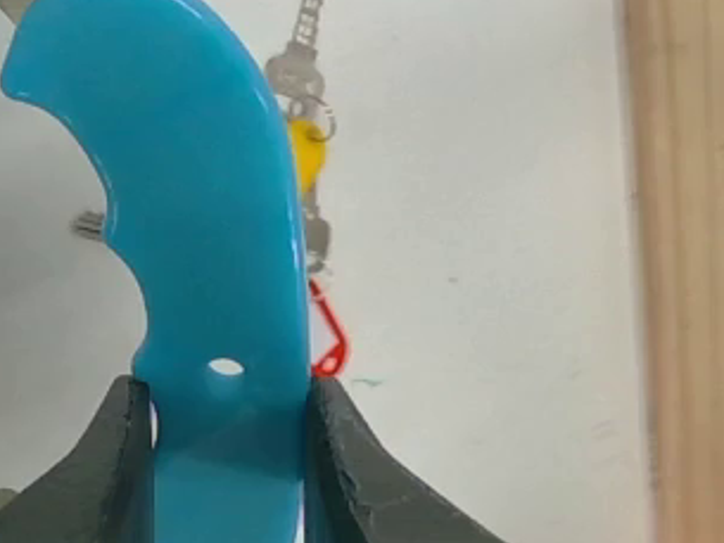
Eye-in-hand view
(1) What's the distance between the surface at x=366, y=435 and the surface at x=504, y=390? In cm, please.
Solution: approximately 32.0cm
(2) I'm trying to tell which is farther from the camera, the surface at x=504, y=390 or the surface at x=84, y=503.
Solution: the surface at x=504, y=390
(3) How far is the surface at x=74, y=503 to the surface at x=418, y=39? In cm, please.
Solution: approximately 28.8cm
